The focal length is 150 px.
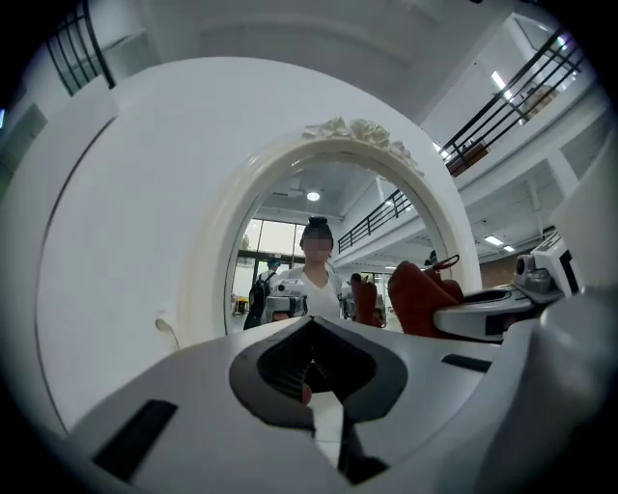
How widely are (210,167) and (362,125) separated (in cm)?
30.8

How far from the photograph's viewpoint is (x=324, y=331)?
0.088 metres

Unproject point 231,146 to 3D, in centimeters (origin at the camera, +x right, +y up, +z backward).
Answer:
(-13.7, 17.1, -20.5)

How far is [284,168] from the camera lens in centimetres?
23.3

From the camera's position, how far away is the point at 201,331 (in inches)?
4.87

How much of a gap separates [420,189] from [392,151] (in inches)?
4.36

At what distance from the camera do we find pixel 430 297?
0.123 metres

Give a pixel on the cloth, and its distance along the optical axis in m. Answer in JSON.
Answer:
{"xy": [410, 294], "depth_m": 0.139}

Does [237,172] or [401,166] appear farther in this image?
[401,166]

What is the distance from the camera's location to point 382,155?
0.284 meters

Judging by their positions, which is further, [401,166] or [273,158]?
[401,166]

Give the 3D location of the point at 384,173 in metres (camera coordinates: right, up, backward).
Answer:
(0.185, 0.180, -0.319)

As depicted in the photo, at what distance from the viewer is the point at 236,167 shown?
7.43 inches

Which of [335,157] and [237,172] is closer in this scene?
[237,172]

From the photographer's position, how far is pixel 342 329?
84mm

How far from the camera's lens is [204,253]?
14.7 cm

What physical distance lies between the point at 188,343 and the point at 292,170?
1.000 ft

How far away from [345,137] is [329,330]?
332 millimetres
